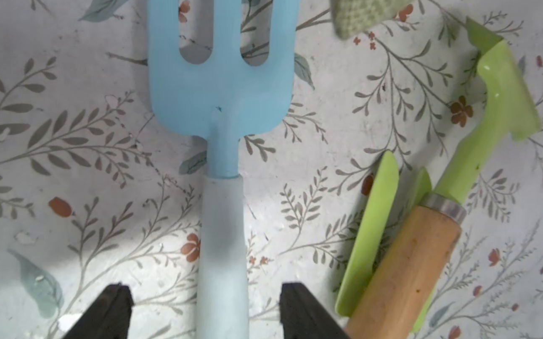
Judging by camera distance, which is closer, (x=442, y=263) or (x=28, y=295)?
(x=28, y=295)

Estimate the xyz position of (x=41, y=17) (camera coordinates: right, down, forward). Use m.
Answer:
(-0.086, -0.053, 0.086)

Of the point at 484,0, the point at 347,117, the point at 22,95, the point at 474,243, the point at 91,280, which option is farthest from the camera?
the point at 474,243

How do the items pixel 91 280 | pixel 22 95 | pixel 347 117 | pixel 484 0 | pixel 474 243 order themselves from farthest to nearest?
pixel 474 243 → pixel 484 0 → pixel 347 117 → pixel 91 280 → pixel 22 95

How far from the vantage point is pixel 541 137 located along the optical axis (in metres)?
0.229

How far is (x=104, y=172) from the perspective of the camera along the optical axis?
106 mm

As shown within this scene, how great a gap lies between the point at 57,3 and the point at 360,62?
0.464ft

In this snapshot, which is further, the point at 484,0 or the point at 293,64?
the point at 484,0

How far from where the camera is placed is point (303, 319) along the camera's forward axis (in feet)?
0.276

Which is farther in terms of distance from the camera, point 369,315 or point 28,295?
point 369,315

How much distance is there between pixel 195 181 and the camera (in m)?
0.125

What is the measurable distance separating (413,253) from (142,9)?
17.1 cm

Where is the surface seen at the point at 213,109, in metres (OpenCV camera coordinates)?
(-0.026, -0.024, 0.118)

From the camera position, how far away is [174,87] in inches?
4.35

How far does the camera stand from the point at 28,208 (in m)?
0.096

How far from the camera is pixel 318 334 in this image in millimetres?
76

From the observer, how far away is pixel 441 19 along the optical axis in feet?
0.571

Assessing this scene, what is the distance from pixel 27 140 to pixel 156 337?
3.90 inches

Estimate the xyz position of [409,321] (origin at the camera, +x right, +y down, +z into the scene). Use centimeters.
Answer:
(6.6, 7.1, 16.9)

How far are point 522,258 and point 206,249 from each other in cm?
23.3

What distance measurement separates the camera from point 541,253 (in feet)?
0.828

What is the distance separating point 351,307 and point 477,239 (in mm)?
102

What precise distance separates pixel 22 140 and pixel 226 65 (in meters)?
0.086
